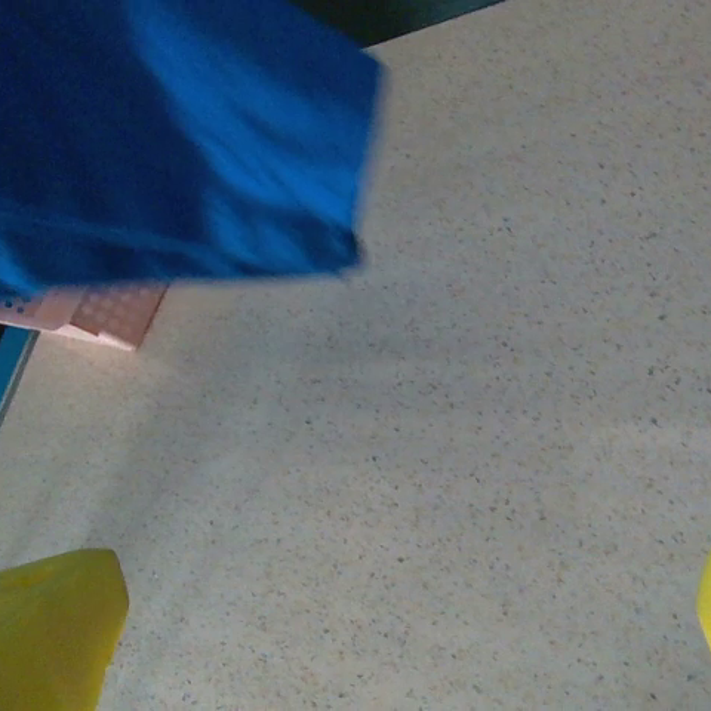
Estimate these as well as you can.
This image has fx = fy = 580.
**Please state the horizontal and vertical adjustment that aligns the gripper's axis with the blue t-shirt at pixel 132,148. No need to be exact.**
89 millimetres to the left / 52 millimetres up

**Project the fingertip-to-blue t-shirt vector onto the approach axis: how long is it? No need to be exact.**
129 millimetres

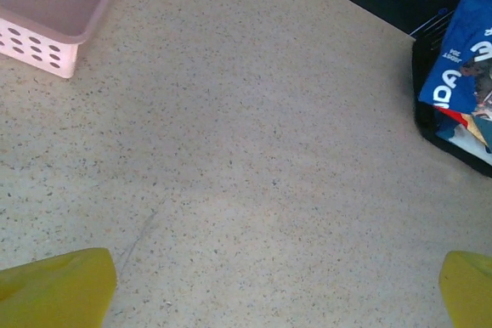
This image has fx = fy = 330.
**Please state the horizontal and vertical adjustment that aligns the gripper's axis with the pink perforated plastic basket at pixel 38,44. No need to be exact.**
203 millimetres to the left / 23 millimetres up

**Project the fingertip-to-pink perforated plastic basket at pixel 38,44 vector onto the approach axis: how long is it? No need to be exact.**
215 millimetres

